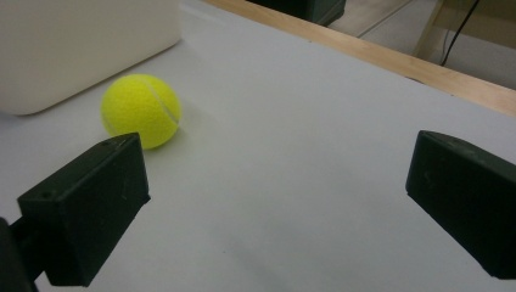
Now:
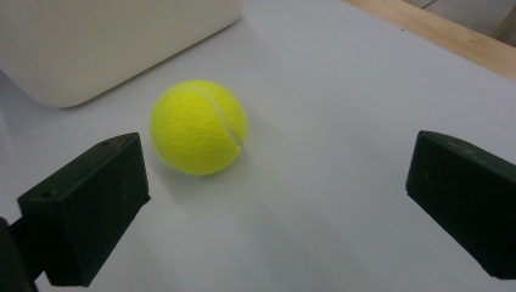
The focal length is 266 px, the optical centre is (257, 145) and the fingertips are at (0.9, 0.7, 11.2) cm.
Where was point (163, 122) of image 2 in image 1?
[110, 102]
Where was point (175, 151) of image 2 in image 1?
[121, 123]
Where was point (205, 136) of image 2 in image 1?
[144, 109]
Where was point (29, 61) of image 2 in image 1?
out of view
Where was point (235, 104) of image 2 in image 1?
[169, 88]
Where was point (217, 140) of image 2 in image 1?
[153, 113]
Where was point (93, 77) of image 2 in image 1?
[51, 86]
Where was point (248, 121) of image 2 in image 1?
[182, 103]
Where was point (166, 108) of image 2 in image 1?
[112, 92]
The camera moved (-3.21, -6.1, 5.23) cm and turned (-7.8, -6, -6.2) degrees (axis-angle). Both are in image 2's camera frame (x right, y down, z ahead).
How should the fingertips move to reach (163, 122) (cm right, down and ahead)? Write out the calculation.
In image 1: (110, 102)
Lens distortion: small
With the camera's turn undone = (110, 102) rotated by (7.8, 6, 6.2) degrees = (147, 53)
Disparity in y = 53 - 122 = -69 px
Pixels from centre = 53 - 145 = -92 px
Depth = (focal length * move down - pixels from centre * move ahead) / disparity = (266 * (-6.1) - (-92) * 5.23) / (-69) = (-1622.6 - (-481.16)) / (-69) = -1141.44 / (-69) = 16.5 cm
Right of the camera = (x - centre x) * depth / focal length = (163 - 257) * 16.5 / 266 = -5.8 cm
Down from the camera = (y - centre y) * depth / focal length = (122 - 145) * 16.5 / 266 = -1.4 cm
From the fingertips = (right, down, depth) - fingertips = (-5.8, -1.4, 16.5) - (0.9, 0.7, 11.2) = (-6.7, -2.1, 5.3) cm
Between the fingers? no
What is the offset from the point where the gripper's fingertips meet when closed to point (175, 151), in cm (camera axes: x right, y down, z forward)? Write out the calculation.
In image 1: (121, 123)
Lens distortion: small
With the camera's turn undone = (121, 123) rotated by (7.8, 6, 6.2) degrees = (157, 75)
Disparity in y = 75 - 151 = -76 px
Pixels from centre = 75 - 145 = -70 px
Depth = (focal length * move down - pixels from centre * move ahead) / disparity = (266 * (-6.1) - (-70) * 5.23) / (-76) = (-1622.6 - (-366.1)) / (-76) = -1256.5 / (-76) = 16.5 cm
Right of the camera = (x - centre x) * depth / focal length = (175 - 257) * 16.5 / 266 = -5.1 cm
Down from the camera = (y - centre y) * depth / focal length = (151 - 145) * 16.5 / 266 = 0.4 cm
From the fingertips = (right, down, depth) - fingertips = (-5.1, 0.4, 16.5) - (0.9, 0.7, 11.2) = (-6.0, -0.3, 5.3) cm
Between the fingers? no
